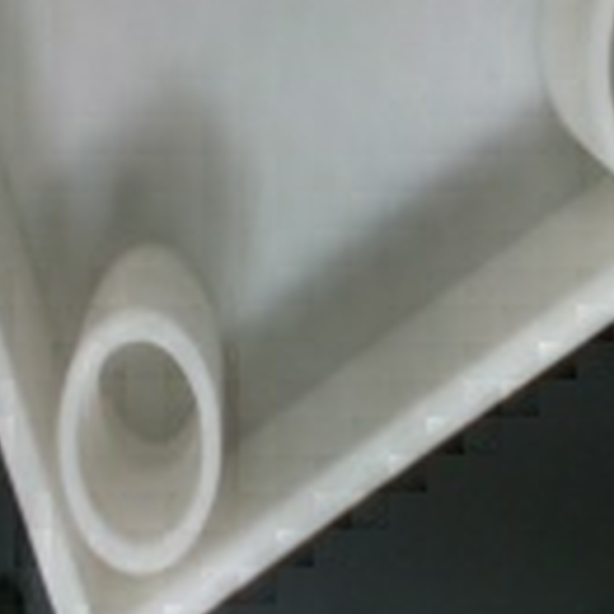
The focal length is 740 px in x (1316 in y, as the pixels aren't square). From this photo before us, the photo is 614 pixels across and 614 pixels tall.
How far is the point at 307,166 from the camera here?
0.166 metres

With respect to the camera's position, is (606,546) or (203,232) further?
(606,546)

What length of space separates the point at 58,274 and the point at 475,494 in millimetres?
106

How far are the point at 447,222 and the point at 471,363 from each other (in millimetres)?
27

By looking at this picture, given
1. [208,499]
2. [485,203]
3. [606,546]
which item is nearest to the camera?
[208,499]

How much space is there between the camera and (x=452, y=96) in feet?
0.545

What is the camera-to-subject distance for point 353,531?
188mm

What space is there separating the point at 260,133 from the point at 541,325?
0.208ft

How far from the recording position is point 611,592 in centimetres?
19.9

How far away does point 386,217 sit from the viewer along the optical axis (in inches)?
6.68

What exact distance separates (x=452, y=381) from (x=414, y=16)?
0.046 meters

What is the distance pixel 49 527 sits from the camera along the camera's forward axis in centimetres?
14.8

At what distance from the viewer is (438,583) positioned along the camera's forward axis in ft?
0.632

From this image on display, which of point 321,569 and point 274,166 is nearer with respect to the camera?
point 274,166

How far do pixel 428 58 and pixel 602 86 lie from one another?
1.45 inches

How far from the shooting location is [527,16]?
0.164 meters

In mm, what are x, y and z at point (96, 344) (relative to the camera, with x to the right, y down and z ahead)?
(-41, 4, 142)

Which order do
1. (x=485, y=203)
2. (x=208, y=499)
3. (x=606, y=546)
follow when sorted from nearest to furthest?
(x=208, y=499), (x=485, y=203), (x=606, y=546)

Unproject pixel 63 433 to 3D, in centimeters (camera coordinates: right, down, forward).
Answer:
(-4.8, 1.4, 14.4)

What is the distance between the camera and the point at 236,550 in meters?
0.153

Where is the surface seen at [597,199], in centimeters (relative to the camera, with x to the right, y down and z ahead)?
(6.4, -1.3, 16.6)

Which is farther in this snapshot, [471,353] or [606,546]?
[606,546]

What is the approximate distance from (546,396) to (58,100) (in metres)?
0.122
